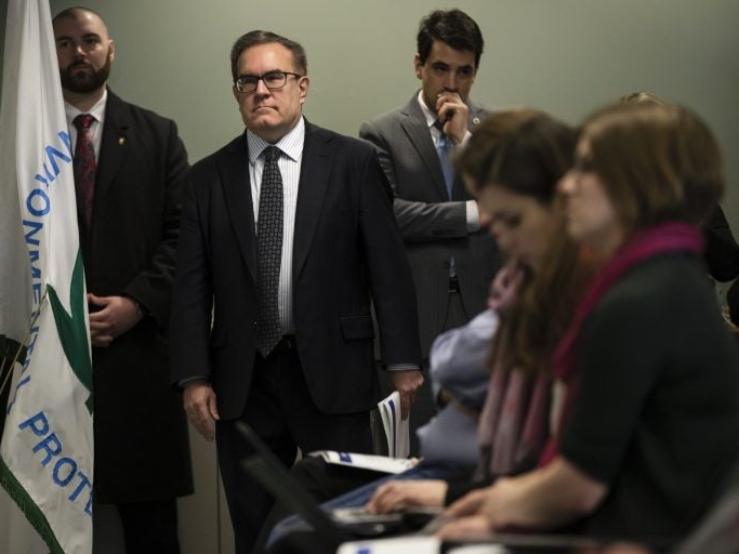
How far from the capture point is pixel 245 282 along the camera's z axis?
6932 mm

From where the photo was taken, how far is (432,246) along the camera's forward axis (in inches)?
308

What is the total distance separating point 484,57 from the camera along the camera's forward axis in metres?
10.8

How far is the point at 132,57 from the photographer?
35.2ft

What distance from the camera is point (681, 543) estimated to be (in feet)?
9.95

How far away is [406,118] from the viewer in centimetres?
813

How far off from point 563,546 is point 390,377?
3963 mm

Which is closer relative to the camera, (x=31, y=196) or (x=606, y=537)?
(x=606, y=537)

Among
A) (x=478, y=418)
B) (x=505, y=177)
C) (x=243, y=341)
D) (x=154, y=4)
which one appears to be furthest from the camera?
(x=154, y=4)

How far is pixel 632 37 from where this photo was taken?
1082 centimetres

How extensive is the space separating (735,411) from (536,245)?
69 centimetres

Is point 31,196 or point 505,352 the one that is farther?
point 31,196

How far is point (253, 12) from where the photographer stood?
10.8m

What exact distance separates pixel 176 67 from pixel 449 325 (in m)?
3.32

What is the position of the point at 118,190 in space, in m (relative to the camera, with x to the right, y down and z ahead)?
(-0.77, -0.26, 8.02)

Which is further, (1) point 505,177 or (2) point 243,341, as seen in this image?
(2) point 243,341

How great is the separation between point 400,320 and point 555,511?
372 centimetres

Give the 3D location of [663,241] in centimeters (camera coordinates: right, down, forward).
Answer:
(35, -4, 315)

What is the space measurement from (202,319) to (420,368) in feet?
1.98

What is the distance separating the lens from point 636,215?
3.20 meters

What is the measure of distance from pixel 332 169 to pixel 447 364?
269 cm

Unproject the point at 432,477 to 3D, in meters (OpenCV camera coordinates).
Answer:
(0.11, 0.35, 4.54)

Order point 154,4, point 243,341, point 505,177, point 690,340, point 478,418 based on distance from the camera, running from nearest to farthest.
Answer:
point 690,340, point 505,177, point 478,418, point 243,341, point 154,4
